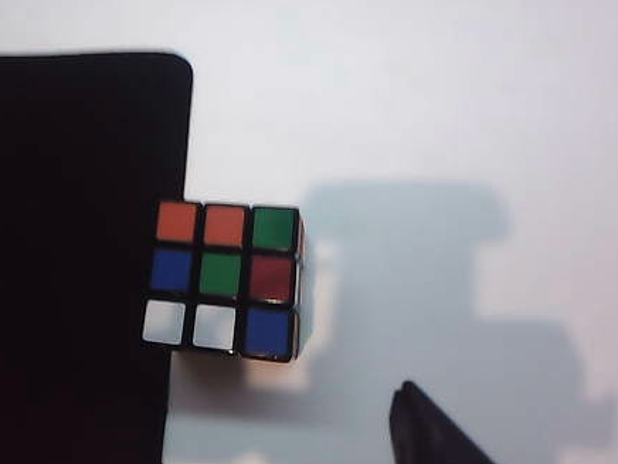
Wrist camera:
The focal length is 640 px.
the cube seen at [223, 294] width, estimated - 5.8 cm
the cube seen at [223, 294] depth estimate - 24.3 cm
